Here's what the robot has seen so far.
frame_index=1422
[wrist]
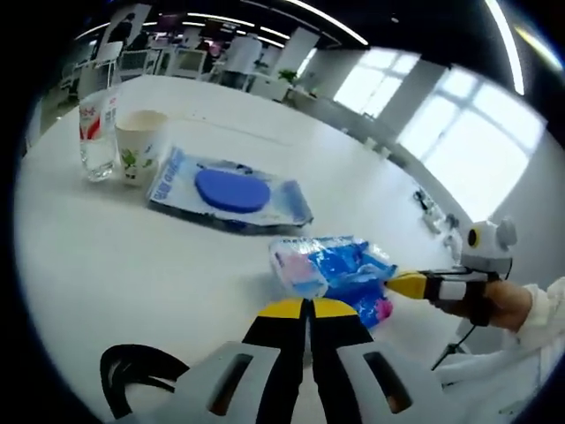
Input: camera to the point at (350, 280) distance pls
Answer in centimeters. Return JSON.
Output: {"estimate_cm": 15.4}
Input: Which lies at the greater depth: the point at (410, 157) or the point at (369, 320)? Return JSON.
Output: {"estimate": "point at (410, 157)"}
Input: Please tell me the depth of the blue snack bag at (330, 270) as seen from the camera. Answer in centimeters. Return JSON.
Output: {"estimate_cm": 16.6}
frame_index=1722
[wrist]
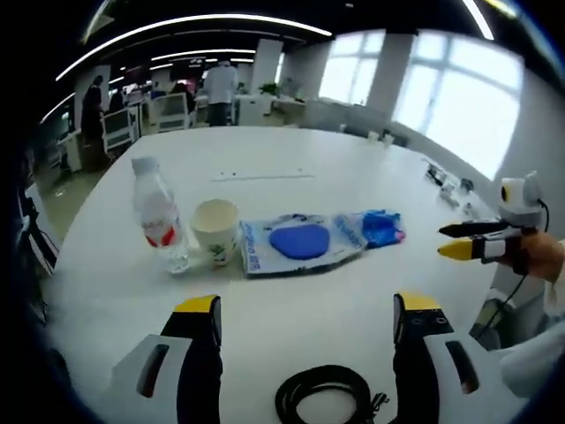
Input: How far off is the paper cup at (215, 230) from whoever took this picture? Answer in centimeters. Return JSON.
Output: {"estimate_cm": 22.1}
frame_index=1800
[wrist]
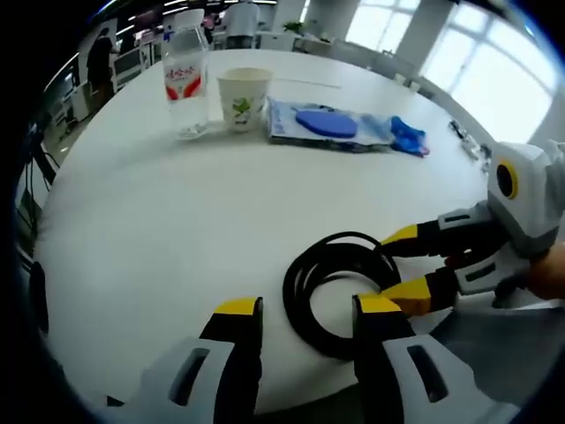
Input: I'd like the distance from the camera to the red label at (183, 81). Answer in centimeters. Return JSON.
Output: {"estimate_cm": 13.3}
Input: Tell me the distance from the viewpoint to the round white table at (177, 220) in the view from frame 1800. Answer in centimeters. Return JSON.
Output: {"estimate_cm": 14.8}
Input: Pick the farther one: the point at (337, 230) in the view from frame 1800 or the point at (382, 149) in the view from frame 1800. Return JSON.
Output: {"estimate": "point at (382, 149) in the view from frame 1800"}
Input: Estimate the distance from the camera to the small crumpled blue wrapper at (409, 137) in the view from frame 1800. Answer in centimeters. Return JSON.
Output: {"estimate_cm": 33.1}
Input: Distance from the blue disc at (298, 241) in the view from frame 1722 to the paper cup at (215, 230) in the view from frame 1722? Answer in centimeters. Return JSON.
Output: {"estimate_cm": 14.3}
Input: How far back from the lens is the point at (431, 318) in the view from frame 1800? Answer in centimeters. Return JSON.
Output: {"estimate_cm": 14.9}
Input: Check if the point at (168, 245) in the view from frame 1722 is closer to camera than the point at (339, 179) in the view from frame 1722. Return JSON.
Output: {"estimate": true}
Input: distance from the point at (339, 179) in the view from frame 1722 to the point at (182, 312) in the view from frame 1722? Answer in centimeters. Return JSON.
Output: {"estimate_cm": 55.1}
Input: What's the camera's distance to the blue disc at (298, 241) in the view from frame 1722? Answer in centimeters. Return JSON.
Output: {"estimate_cm": 31.5}
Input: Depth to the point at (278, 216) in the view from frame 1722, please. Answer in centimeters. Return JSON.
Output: {"estimate_cm": 35.6}
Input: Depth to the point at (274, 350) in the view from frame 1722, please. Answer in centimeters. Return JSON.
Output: {"estimate_cm": 18.0}
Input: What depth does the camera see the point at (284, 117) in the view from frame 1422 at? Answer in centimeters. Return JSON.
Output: {"estimate_cm": 68.0}
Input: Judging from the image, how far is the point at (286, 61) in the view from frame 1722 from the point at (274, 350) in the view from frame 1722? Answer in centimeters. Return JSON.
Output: {"estimate_cm": 667.9}
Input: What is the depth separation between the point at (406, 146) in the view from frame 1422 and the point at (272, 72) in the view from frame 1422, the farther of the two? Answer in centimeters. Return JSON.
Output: {"estimate_cm": 189.7}
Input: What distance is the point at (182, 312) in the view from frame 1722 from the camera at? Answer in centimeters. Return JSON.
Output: {"estimate_cm": 7.5}
